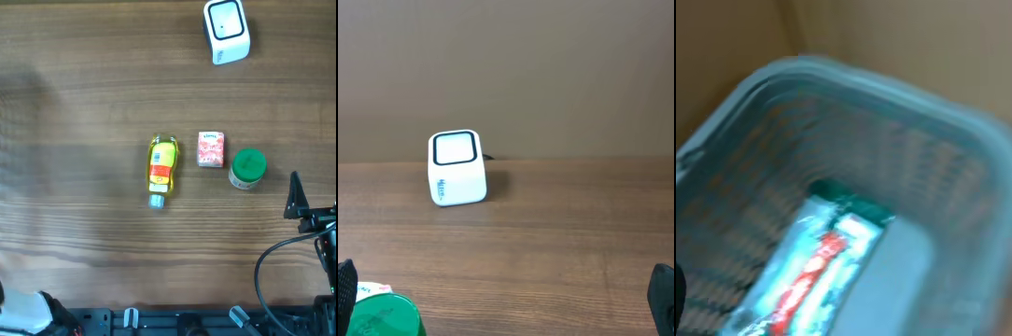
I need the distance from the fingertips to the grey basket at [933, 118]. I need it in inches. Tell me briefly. About 8.6 inches from the grey basket at [933, 118].
